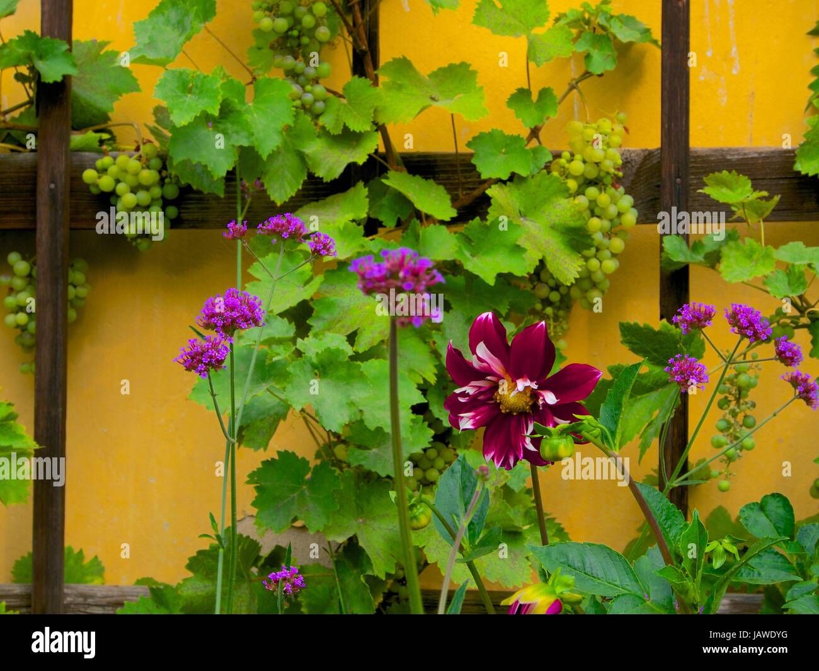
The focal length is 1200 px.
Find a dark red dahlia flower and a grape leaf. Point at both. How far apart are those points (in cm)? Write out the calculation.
Dark red dahlia flower: pixel (513, 389), depth ≈ 76.5 cm
Grape leaf: pixel (544, 221), depth ≈ 154.1 cm
Difference in the image plane ≈ 21.0 cm
Depth difference = 154.1 − 76.5 = 77.6 cm
Distance = √(difference in the image plane² + depth difference²) = √(21.0² + 77.6²) = 80.4 cm
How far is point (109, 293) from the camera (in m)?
1.748
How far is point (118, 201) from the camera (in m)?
1.626
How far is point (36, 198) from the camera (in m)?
1.627
